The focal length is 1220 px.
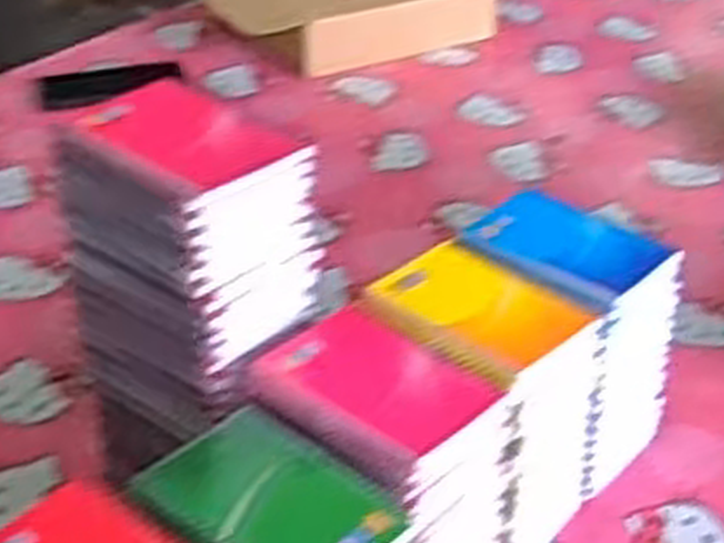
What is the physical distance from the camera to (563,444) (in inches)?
31.90

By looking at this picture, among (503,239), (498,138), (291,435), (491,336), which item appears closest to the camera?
(291,435)

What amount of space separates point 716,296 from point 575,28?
0.599 metres

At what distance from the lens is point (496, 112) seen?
1.444m

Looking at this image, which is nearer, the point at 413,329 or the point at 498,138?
the point at 413,329

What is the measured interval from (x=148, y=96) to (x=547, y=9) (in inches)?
39.77

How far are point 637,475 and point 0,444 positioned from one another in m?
0.476

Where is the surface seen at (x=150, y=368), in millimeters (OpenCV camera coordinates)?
(-130, 60, 778)

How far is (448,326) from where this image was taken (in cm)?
76.2

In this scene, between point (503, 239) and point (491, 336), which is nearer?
point (491, 336)

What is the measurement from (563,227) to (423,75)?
0.692 meters

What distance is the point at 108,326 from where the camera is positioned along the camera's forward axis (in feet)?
2.620

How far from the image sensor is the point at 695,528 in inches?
33.53

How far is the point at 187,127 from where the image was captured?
2.463 feet

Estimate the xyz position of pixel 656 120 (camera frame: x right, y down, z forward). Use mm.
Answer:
(344, -176, 1406)

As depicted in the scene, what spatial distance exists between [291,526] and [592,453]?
0.298 meters

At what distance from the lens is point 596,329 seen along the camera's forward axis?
0.777m

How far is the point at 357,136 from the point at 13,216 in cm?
37.1

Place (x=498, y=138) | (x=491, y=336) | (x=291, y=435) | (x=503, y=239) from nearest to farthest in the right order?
(x=291, y=435), (x=491, y=336), (x=503, y=239), (x=498, y=138)

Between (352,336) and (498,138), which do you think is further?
(498,138)

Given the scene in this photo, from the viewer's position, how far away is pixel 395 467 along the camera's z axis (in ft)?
2.137

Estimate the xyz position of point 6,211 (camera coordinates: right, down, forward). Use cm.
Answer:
(-34.0, -5.7, 122.1)

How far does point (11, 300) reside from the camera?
1.100m
